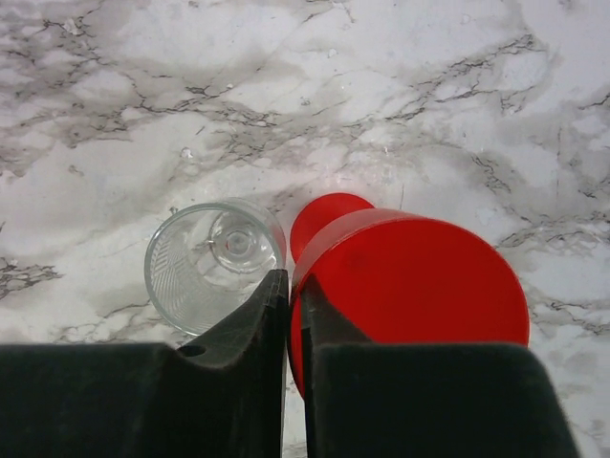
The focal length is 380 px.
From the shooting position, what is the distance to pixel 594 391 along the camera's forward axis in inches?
12.48

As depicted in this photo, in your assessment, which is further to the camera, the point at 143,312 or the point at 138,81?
the point at 143,312

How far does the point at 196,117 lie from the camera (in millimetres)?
282

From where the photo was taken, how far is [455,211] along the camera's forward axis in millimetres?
295

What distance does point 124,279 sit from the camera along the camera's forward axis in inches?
11.64

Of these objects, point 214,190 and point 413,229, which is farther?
point 214,190

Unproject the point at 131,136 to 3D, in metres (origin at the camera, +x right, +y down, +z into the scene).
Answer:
(-0.131, -0.070, 0.283)

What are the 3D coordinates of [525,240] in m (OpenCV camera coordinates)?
(0.178, 0.009, 0.299)

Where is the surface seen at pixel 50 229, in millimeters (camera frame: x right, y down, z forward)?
(-198, 0, 290)

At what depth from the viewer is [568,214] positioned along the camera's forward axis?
0.977ft

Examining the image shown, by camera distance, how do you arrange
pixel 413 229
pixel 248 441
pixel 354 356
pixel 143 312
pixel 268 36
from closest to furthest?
pixel 354 356 < pixel 248 441 < pixel 413 229 < pixel 268 36 < pixel 143 312

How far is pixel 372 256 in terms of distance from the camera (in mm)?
159

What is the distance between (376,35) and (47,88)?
248 mm

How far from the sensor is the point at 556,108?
287 millimetres

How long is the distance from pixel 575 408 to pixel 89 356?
40.9 centimetres

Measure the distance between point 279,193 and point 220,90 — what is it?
8.9 centimetres

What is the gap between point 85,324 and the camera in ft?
0.98

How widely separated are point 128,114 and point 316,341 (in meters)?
0.27

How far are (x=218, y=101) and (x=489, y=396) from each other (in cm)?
28.5

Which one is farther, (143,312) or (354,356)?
(143,312)

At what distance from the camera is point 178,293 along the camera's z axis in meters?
0.20

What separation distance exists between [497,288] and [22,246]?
330 millimetres

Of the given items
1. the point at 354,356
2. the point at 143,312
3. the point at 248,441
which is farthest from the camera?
the point at 143,312
